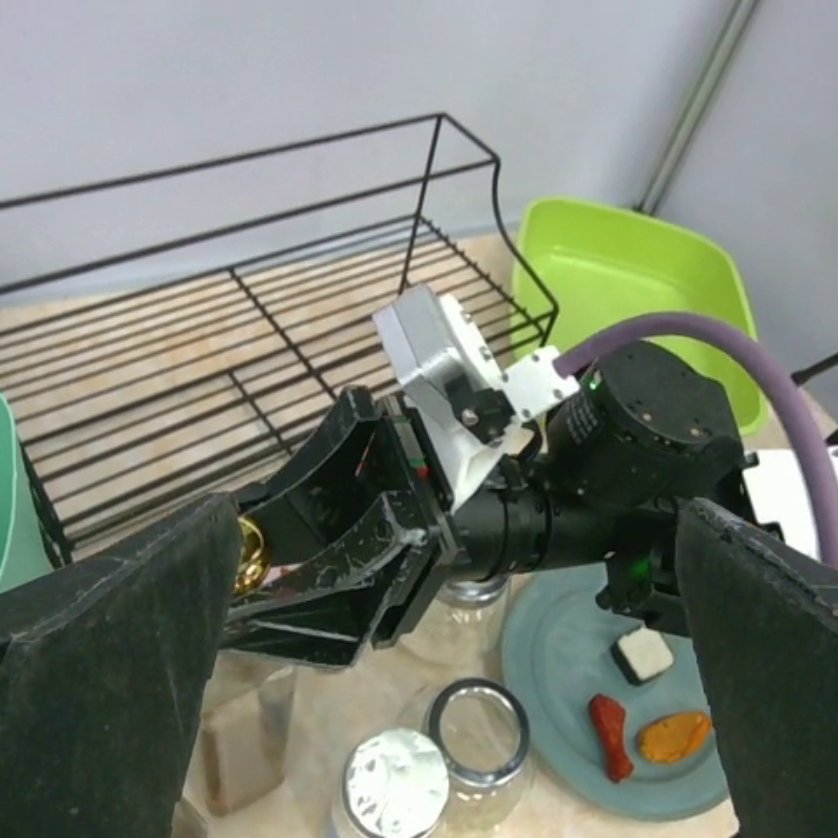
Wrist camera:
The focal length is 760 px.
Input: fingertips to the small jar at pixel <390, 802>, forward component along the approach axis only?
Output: Approx. 1.8 cm.
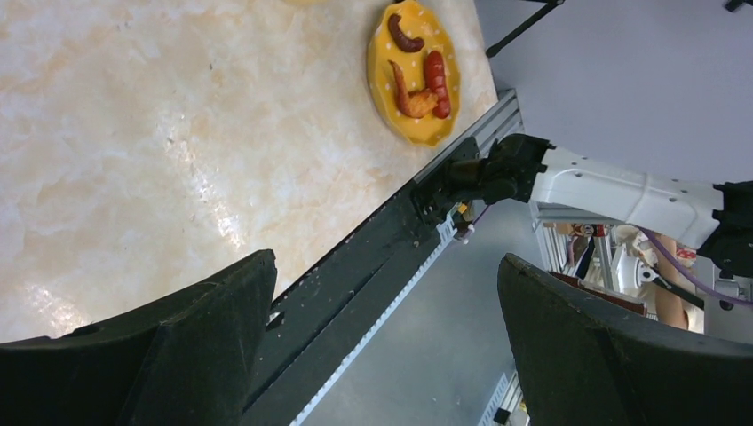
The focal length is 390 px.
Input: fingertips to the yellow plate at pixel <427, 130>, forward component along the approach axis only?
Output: Approx. 36.7 cm.
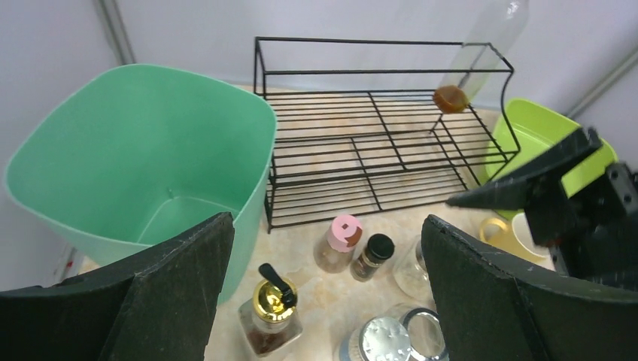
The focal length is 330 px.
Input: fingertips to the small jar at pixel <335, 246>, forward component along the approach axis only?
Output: Approx. 15.4 cm.
